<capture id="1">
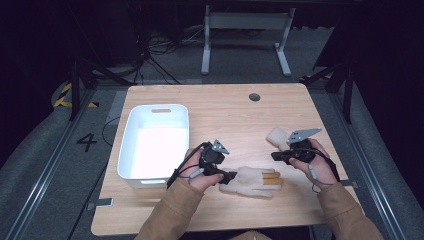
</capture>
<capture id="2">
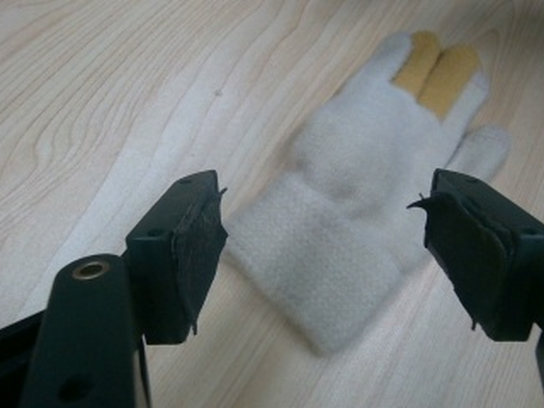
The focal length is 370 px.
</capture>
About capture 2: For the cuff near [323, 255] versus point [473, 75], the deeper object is point [473, 75].
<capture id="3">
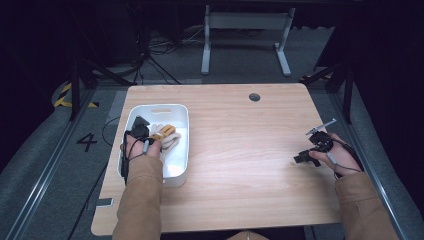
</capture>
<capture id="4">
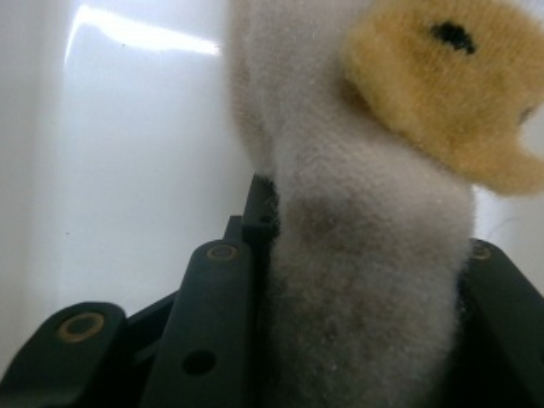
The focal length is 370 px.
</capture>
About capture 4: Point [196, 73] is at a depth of 5.4 in.
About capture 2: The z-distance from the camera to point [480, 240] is 3.1 in.
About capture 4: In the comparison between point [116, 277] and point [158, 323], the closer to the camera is point [158, 323].
